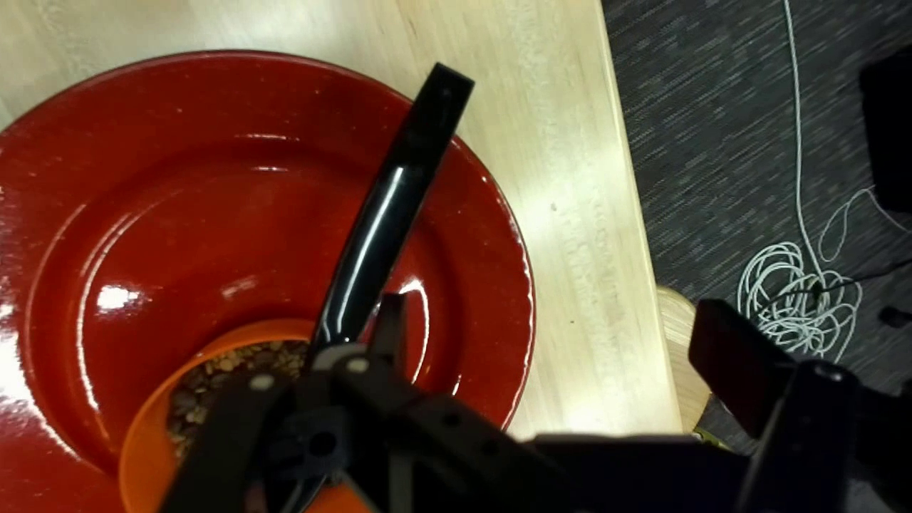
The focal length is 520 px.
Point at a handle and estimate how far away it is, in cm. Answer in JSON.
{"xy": [390, 207], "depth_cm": 19.2}
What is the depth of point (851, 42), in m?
1.590
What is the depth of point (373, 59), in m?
0.237
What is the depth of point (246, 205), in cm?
23.4
